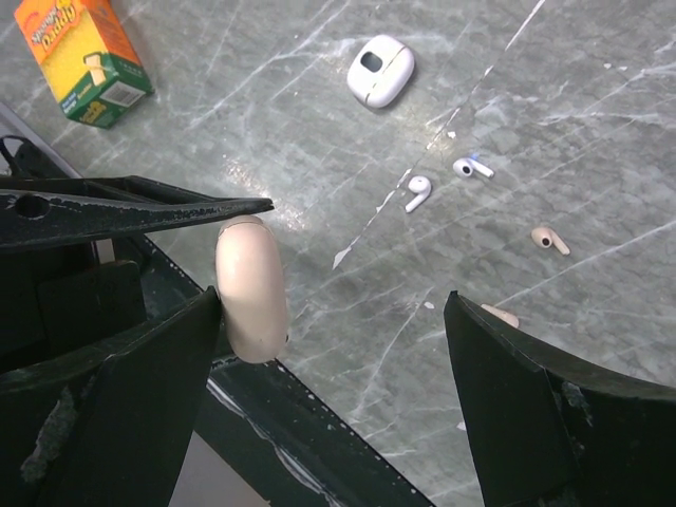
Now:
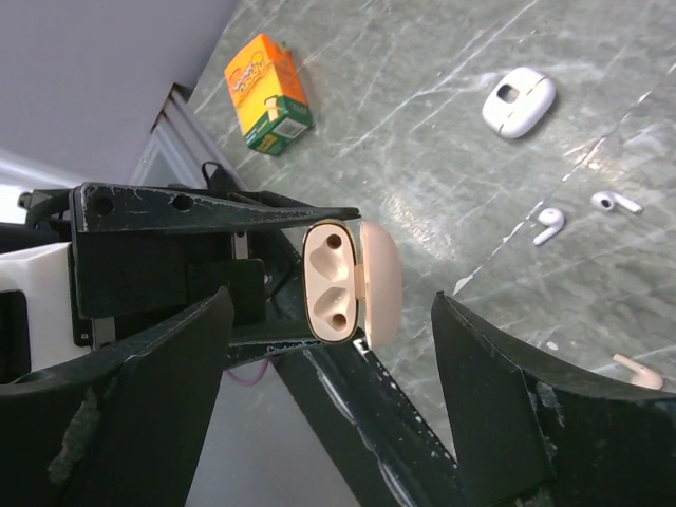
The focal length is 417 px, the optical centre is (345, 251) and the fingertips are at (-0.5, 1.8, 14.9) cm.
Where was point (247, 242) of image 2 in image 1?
[112, 243]
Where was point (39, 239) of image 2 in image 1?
out of view
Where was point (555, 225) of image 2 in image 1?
[423, 192]
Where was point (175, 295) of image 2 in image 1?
[27, 331]
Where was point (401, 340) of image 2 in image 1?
[287, 322]
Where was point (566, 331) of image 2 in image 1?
[440, 290]
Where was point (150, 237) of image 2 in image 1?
out of view
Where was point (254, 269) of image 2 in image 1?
[128, 276]
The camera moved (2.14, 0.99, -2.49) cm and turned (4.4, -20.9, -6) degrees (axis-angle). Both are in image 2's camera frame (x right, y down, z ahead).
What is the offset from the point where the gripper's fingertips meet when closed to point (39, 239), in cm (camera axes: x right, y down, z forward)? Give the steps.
In image 1: out of view, so can't triangulate
Depth ≈ 23.5 cm
Right of the camera ≈ -17.5 cm
Down from the camera ≈ -0.7 cm
From the fingertips = (right, down, depth) - fingertips = (-17.5, -0.7, 23.5) - (-0.5, 1.8, 14.9) = (-17.0, -2.5, 8.6) cm
If I closed now, would that point be between the fingertips? no
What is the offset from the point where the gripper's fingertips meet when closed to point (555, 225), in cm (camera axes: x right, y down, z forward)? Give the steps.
In image 1: (423, 192)
Lens distortion: small
Without the rotation = (423, 192) rotated by (-4.4, 20.9, 6) degrees = (604, 237)
Shift in x = 604 - 555 = 49 px
Pixels from centre = 604 - 345 = 259 px
Depth = (focal length × move right - pixels from centre × move ahead) / shift = (417 × 2.14 - 259 × (-2.49)) / 49 = (892.38 - (-644.91)) / 49 = 1537.29 / 49 = 31.4 cm
Right of the camera = (x - centre x) × depth / focal length = (555 - 345) × 31.4 / 417 = 15.8 cm
Down from the camera = (y - centre y) × depth / focal length = (225 - 251) × 31.4 / 417 = -2.0 cm
From the fingertips = (right, down, depth) - fingertips = (15.8, -2.0, 31.4) - (-0.5, 1.8, 14.9) = (16.3, -3.8, 16.5) cm
If I closed now, would that point be between the fingertips? no
